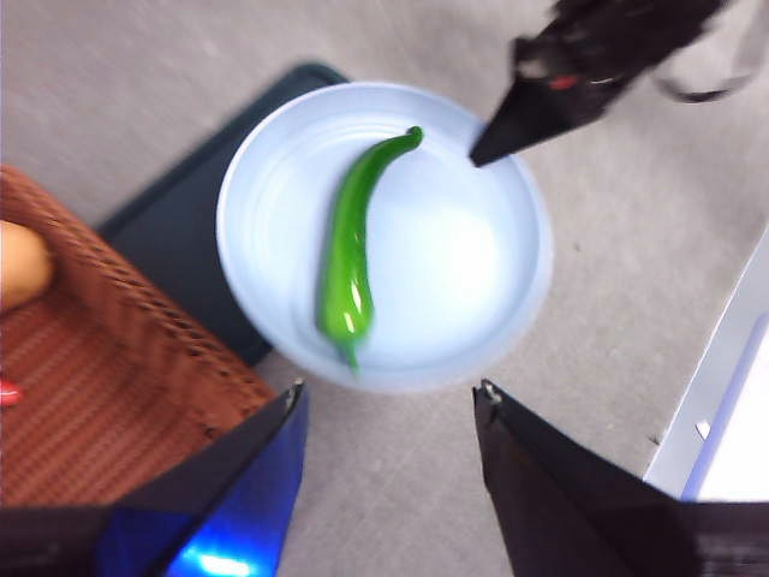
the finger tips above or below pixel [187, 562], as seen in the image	above
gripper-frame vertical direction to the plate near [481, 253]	down
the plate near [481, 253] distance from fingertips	24 cm
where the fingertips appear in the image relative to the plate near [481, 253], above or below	below
